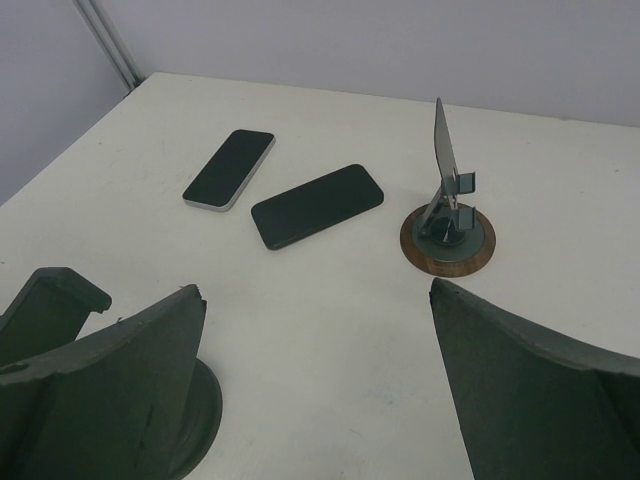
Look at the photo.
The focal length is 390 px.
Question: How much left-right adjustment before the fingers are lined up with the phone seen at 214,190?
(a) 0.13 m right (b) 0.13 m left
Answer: b

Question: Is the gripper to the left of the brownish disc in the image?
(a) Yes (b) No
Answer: a

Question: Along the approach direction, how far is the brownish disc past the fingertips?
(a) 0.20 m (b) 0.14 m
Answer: b

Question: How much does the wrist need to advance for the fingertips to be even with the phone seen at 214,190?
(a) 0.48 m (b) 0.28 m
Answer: b

